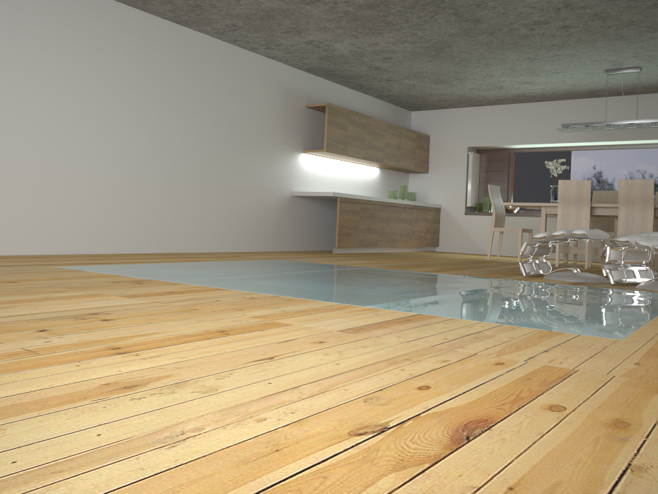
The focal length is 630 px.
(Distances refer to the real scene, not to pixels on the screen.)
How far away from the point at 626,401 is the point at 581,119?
884cm

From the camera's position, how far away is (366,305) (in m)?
2.99

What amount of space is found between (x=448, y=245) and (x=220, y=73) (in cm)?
517

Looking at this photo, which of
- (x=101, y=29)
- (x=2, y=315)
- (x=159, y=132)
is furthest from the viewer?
(x=159, y=132)

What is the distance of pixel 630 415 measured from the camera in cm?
133

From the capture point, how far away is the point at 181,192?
22.4ft

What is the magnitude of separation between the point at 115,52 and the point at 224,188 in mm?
1973

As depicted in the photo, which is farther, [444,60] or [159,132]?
[444,60]

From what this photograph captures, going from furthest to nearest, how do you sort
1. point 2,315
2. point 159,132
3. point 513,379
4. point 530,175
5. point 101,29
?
point 530,175, point 159,132, point 101,29, point 2,315, point 513,379

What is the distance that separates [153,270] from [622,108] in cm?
753

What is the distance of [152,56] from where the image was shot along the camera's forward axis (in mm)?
6394

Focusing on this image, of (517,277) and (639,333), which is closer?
(639,333)

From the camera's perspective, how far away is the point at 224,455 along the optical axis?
3.33 ft

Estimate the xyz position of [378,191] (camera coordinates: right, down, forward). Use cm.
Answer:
(81, -91, 1023)

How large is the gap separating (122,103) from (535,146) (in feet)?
21.9

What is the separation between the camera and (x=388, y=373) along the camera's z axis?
5.32ft

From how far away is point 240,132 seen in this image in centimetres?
752

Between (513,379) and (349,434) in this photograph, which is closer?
(349,434)

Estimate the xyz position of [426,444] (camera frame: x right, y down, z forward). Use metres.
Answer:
(0.17, 0.34, 1.10)

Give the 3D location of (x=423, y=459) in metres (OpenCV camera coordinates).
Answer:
(0.15, 0.34, 1.03)

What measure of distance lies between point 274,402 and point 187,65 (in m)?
6.10

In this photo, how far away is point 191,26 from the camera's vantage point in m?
6.70

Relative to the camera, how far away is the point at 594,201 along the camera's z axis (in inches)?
343
